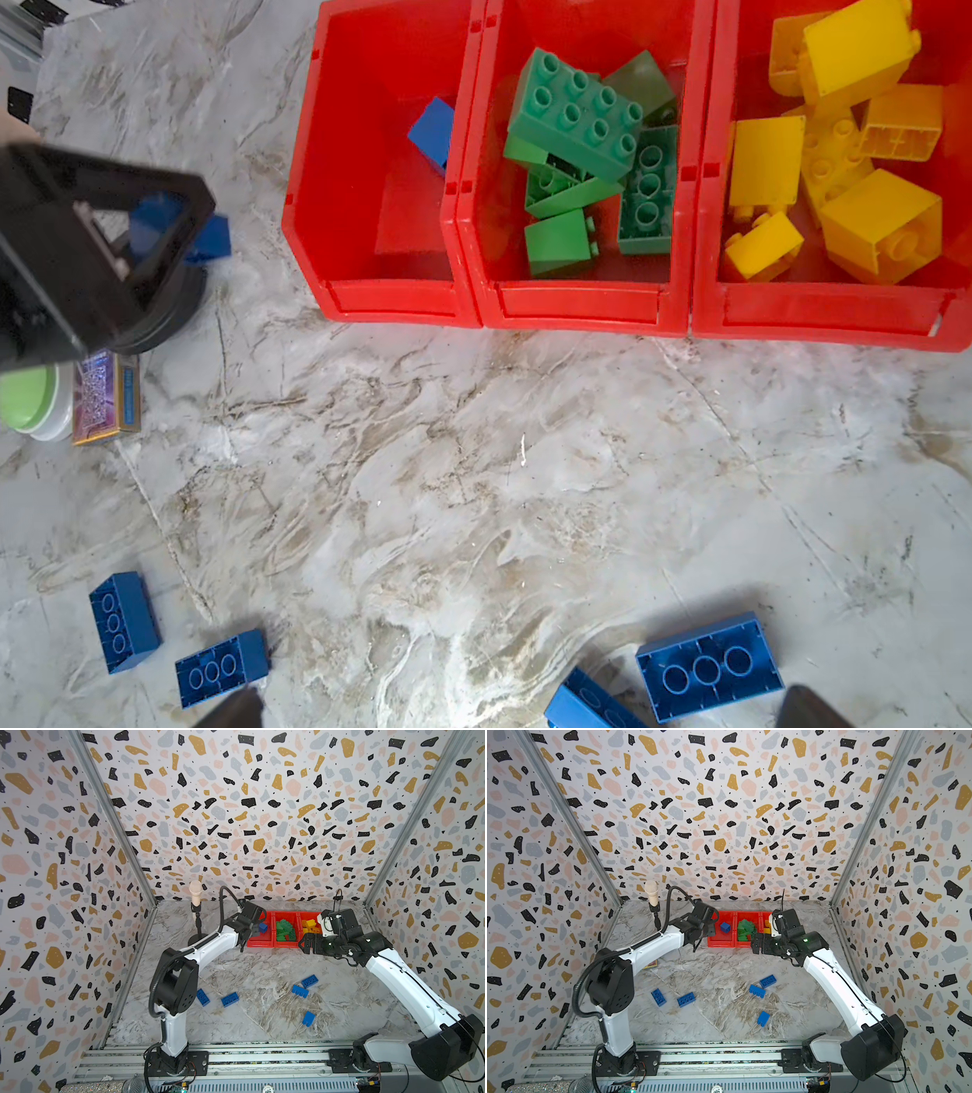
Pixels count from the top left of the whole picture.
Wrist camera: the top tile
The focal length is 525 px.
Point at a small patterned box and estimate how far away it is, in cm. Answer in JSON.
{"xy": [103, 397], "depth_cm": 44.8}
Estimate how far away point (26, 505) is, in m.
0.498
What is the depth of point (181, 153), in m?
0.482
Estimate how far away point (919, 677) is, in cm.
24.9
